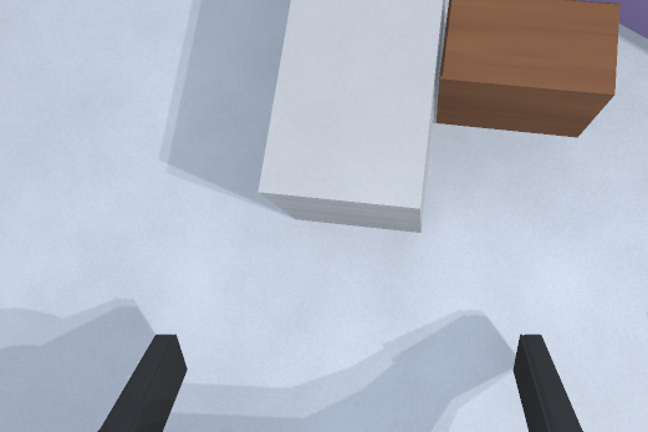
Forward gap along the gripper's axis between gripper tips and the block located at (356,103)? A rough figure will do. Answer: 2cm
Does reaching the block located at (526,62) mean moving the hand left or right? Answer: right
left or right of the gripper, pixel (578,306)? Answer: right
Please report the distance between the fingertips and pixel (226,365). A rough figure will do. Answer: 4cm
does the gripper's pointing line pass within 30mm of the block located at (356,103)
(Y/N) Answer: N
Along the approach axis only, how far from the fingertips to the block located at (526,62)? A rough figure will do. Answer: 3cm
